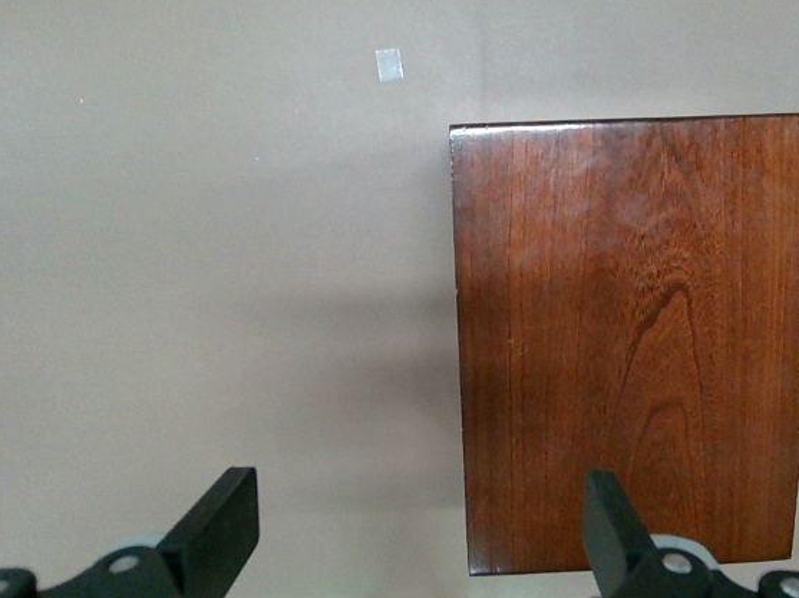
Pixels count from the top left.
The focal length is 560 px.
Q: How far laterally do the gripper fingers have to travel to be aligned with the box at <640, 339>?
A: right: 14.0cm
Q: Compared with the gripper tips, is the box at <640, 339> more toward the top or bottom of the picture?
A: top
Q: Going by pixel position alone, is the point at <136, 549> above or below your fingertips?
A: below
